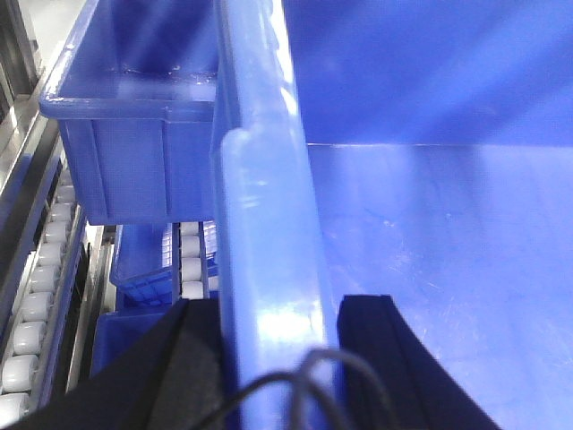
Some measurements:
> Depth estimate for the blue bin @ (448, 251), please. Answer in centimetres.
30.6 centimetres
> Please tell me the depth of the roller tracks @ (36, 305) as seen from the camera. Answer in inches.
19.3 inches
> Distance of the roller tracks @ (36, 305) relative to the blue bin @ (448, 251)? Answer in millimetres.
433 millimetres
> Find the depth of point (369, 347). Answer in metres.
0.089 metres
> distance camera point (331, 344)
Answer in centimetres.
9.3 centimetres
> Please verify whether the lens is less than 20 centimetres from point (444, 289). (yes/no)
No
